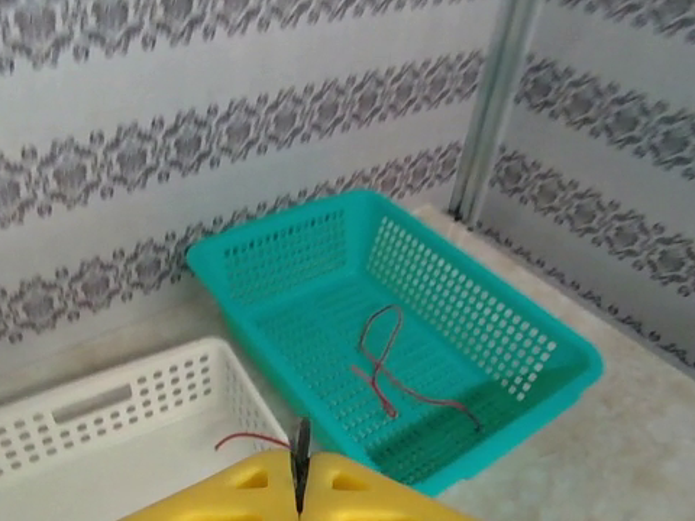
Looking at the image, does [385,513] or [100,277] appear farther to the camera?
[100,277]

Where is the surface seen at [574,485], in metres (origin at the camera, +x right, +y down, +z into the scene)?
(0.209, 0.209, 0.540)

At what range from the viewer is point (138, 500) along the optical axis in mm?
469

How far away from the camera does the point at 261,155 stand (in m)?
0.637

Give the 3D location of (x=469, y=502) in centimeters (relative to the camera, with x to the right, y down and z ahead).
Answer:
(10.9, 21.7, 51.2)

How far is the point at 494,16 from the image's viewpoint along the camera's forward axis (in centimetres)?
76.1

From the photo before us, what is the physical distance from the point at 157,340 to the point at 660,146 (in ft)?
2.031

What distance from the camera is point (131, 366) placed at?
0.483m

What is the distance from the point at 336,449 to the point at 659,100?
1.770ft

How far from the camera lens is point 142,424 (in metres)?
0.517

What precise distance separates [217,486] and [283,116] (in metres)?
0.585

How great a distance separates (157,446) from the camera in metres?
0.512

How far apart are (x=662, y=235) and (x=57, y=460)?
71.4 centimetres

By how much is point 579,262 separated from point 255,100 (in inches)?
19.90

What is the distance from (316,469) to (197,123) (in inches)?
20.77

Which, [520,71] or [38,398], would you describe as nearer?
[38,398]

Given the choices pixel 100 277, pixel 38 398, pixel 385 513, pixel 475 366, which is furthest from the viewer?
pixel 475 366

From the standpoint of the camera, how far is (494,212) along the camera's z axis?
2.984 ft

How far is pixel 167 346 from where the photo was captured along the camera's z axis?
0.618 m

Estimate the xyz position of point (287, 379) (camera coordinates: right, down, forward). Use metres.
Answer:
(-0.050, 0.099, 0.466)

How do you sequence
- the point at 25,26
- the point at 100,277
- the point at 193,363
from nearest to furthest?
the point at 25,26 < the point at 193,363 < the point at 100,277

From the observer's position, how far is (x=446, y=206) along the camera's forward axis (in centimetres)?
93.7

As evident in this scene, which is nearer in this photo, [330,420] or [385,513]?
[385,513]
